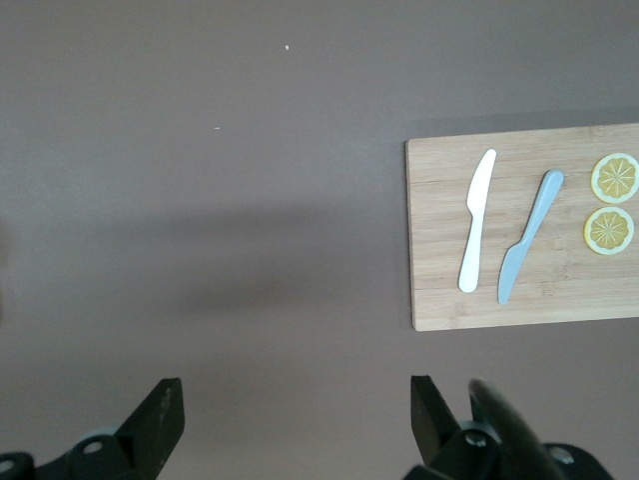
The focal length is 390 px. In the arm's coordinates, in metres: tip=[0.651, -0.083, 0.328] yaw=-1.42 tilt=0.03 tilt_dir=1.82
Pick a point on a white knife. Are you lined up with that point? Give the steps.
White knife: pixel (477, 192)
Spot straight below the gripper: (318, 258)
Offset right in the picture ≈ 0.193 m
Offset up in the picture ≈ 0.079 m
Picture right, in the arm's axes = (cos(yaw), sin(yaw)) = (cos(-1.42), sin(-1.42)) = (0.150, -0.989)
Picture up, in the arm's axes = (-sin(yaw), cos(yaw)) = (0.989, 0.150)
Move = offset right × picture right + offset up × picture up = 0.193 × (0.150, -0.989) + 0.079 × (0.989, 0.150) = (0.107, -0.179) m
Target = tip + move = (0.651, -0.083) + (0.107, -0.179) = (0.758, -0.262) m
Length of the move = √(0.107² + (-0.179)²) = 0.209 m
Lined up (within 0.02 m)? 0.209 ≥ 0.02, so no
